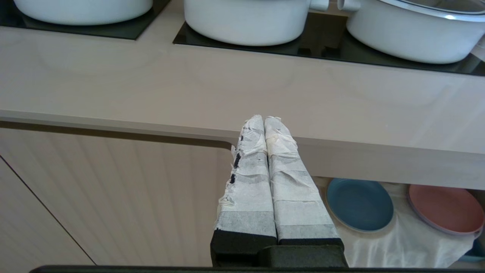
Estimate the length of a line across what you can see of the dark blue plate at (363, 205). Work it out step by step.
Actual size ≈ 18.9 cm
Opposite edges: (328, 203), (393, 208)
Size in pixels = √((393 - 328)² + (208 - 203)²) = 65 px
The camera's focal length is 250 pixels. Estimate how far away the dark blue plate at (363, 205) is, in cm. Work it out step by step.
Distance from the camera = focal length · actual size / size in pixels = 250 · 18.9 / 65 = 72.7 cm
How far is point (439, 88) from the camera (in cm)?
52.5
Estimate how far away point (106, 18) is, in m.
0.57
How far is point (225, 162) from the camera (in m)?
0.40
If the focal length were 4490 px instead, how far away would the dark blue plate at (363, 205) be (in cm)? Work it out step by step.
Distance from the camera = focal length · actual size / size in pixels = 4490 · 18.9 / 65 = 1305.6 cm
